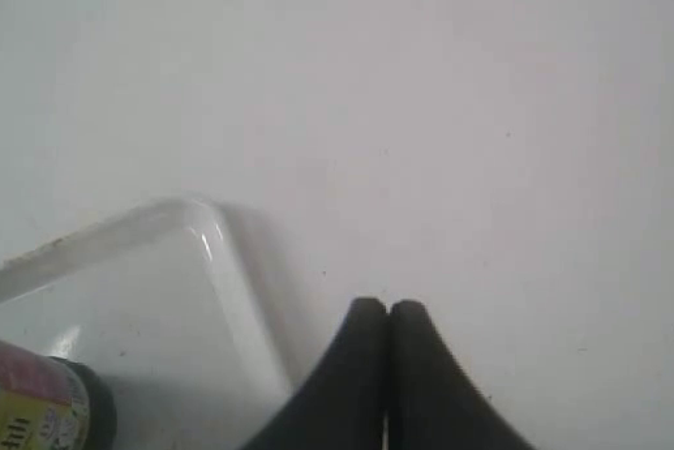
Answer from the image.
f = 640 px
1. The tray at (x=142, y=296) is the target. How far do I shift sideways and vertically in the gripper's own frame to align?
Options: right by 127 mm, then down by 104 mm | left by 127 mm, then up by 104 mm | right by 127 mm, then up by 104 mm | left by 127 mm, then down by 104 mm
left by 127 mm, then down by 104 mm
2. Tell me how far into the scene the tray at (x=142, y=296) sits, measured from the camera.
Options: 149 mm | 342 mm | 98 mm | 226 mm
342 mm
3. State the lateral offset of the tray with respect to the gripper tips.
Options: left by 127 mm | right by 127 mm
left by 127 mm
